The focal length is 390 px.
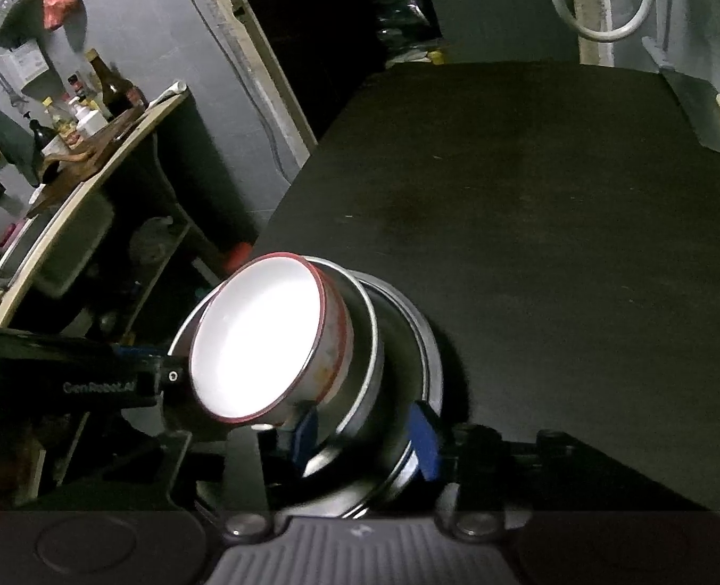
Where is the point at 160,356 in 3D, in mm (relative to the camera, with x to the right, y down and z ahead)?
(-101, 31, 179)

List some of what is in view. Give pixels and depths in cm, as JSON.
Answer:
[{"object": "steel plate", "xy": [430, 371], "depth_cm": 16.8}, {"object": "wooden counter", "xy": [92, 184], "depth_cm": 68.8}, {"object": "white bowl", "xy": [262, 339], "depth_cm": 16.4}]

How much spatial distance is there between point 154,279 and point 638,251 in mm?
1153

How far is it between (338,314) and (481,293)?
12.2cm

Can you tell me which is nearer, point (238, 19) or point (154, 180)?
point (238, 19)

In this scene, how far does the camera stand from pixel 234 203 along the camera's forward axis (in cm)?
121.8

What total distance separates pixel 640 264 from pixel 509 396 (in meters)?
0.130

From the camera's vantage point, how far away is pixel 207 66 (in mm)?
802

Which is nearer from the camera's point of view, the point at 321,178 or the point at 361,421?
the point at 361,421

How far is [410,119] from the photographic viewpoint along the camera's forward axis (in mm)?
393

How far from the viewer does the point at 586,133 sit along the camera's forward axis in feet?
0.986

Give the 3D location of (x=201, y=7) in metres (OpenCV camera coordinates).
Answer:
(-0.356, -0.648, 0.662)

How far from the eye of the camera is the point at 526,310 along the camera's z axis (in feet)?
0.729

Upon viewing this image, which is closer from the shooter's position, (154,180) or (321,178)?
(321,178)

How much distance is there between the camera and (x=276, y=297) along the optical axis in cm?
17.4

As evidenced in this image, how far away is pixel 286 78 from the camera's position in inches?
34.20

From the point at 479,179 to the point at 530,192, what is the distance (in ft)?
0.148

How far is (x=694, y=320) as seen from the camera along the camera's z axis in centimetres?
17.5
